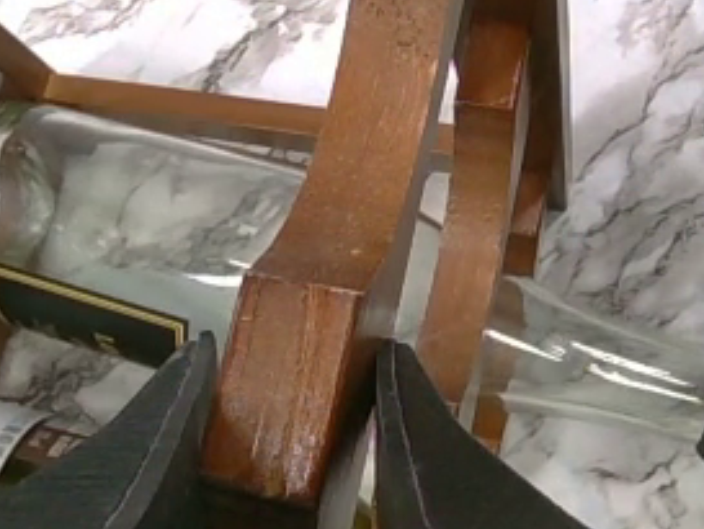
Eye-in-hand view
(1) Estimate the camera's range to the spot at column 179, row 269.
[A] 521 mm
[B] 117 mm
[C] 317 mm
[D] 193 mm
Solution: [C]
(2) How much is the distance from the spot at column 370, row 313 to the spot at column 478, row 99?
[A] 384 mm
[B] 182 mm
[C] 126 mm
[D] 265 mm
Solution: [C]
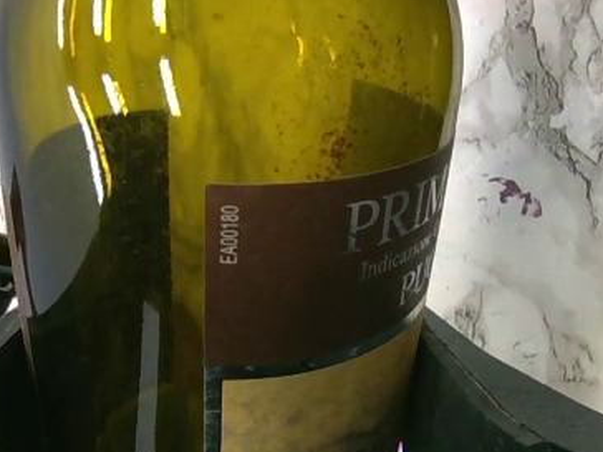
(3) Estimate the camera's range to the spot at column 512, row 14.
[A] 62 mm
[B] 574 mm
[C] 130 mm
[D] 274 mm
Solution: [D]
(4) How much is the distance from the spot at column 353, row 431 to the spot at column 178, row 232?
[A] 20 mm
[B] 43 mm
Solution: [B]
